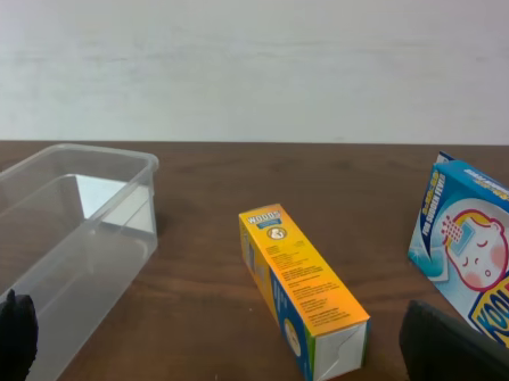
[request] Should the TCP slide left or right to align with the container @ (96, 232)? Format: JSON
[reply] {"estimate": "left"}
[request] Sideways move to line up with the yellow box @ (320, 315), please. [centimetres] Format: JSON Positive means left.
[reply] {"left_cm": -6.5}
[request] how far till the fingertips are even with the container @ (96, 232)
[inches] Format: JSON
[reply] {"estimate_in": 6.5}
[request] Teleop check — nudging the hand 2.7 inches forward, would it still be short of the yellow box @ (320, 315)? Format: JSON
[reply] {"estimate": true}
